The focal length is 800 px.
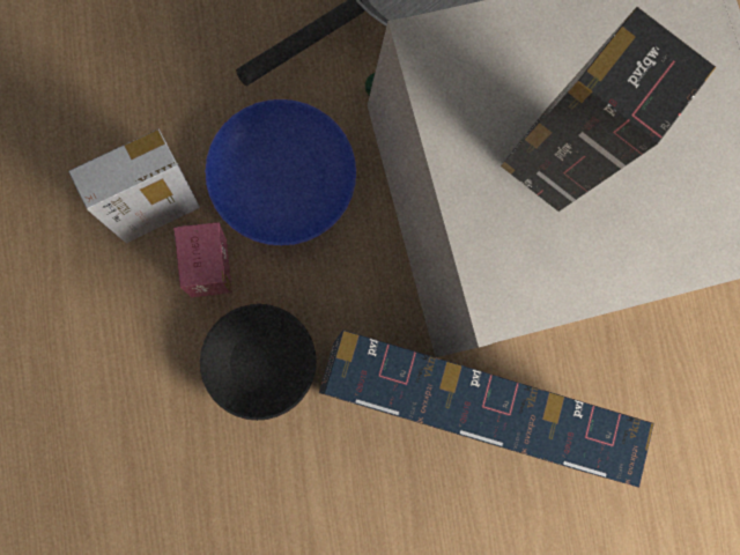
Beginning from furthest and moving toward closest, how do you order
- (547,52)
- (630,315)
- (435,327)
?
(630,315), (435,327), (547,52)

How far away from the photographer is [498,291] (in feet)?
2.347

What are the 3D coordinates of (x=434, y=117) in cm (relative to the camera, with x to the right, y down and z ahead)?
(5.8, -14.5, 73.3)

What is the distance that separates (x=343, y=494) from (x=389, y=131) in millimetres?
403

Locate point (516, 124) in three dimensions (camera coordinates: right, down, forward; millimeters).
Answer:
(133, -140, 739)

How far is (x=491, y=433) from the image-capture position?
0.728 m

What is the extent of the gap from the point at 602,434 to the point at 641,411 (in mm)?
227

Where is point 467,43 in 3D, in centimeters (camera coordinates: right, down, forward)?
(9.0, -21.6, 74.5)

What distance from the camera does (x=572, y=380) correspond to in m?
0.937

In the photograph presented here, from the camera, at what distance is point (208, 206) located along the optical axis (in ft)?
3.044

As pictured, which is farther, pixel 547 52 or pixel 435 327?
pixel 435 327

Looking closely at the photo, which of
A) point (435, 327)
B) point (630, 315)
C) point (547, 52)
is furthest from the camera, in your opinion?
point (630, 315)

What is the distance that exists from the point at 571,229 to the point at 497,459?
1.032 ft

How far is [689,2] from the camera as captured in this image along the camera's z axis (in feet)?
2.529

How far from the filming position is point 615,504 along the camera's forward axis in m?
0.922

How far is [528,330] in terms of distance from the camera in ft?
2.339

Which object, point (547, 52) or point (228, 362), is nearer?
point (547, 52)

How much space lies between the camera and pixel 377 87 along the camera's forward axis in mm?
870

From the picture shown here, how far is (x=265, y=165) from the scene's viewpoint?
936 mm

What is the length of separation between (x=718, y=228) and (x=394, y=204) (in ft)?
1.157

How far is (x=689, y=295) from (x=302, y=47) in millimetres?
537

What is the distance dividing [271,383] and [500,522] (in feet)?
0.986
